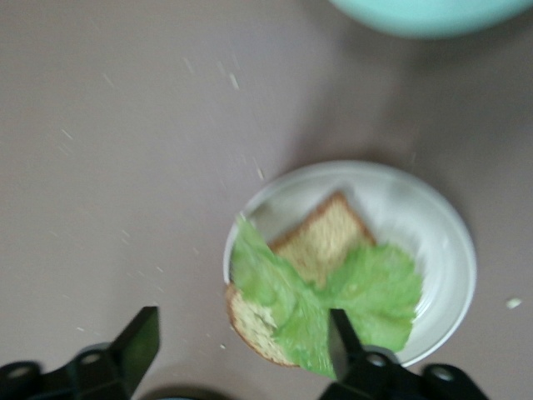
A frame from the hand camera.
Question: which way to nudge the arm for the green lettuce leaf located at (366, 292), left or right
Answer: right

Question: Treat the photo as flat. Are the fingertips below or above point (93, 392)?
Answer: above

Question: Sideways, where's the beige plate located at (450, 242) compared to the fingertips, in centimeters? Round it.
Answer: right 15 cm

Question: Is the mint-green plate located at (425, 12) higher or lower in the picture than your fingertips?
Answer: higher

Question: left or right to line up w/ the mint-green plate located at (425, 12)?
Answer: right

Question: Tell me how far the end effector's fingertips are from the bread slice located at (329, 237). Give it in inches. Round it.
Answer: 5 in

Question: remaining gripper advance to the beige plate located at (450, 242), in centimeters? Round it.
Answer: 9 cm

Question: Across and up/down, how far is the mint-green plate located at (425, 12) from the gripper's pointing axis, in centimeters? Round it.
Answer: right 11 cm, up 17 cm

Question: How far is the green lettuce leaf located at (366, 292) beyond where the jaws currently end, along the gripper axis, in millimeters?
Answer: 95 mm

